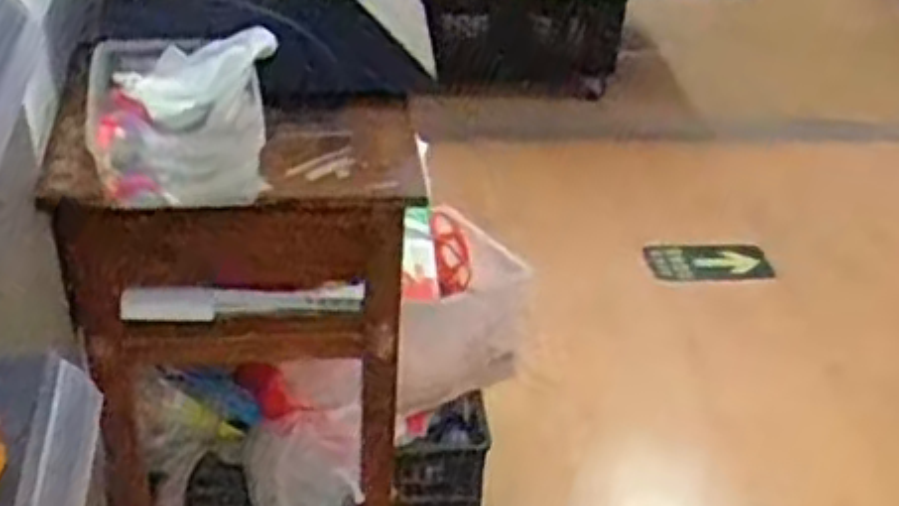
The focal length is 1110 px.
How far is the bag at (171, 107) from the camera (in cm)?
117.5
